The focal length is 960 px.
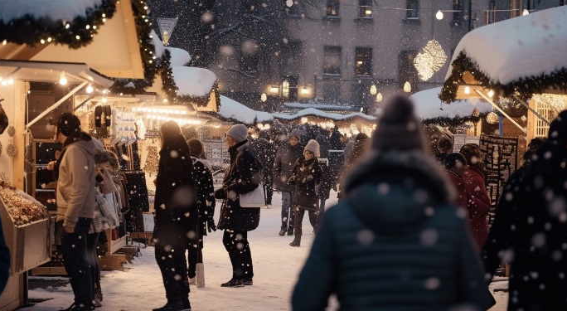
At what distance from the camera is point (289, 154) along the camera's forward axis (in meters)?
20.9

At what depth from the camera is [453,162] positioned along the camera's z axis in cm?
968

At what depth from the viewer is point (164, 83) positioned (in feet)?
42.7

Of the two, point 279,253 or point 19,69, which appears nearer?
point 19,69

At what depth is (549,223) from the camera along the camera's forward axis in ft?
17.1

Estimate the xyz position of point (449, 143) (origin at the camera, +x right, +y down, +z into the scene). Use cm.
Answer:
(211, -16, 1222)

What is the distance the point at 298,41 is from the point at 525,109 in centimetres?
3447

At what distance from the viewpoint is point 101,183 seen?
1076 centimetres

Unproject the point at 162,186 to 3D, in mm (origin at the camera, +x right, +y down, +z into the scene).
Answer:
(-1224, 311, 9754)

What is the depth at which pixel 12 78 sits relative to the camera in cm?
931

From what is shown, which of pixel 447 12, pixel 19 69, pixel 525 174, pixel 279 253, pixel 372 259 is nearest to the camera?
pixel 372 259

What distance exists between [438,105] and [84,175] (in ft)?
46.0

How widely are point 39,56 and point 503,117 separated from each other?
32.4ft

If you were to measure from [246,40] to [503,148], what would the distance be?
120 feet

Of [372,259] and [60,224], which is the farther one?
[60,224]

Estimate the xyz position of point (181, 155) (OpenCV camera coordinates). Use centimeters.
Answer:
(-105, 0, 984)

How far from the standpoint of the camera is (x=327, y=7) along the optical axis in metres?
50.2

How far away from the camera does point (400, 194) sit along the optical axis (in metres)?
3.08

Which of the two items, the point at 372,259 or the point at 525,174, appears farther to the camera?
the point at 525,174

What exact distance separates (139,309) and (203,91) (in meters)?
8.81

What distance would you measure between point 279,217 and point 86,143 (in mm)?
15446

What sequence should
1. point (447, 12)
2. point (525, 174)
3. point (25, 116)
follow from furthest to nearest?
1. point (447, 12)
2. point (25, 116)
3. point (525, 174)

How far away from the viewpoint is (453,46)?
49370 millimetres
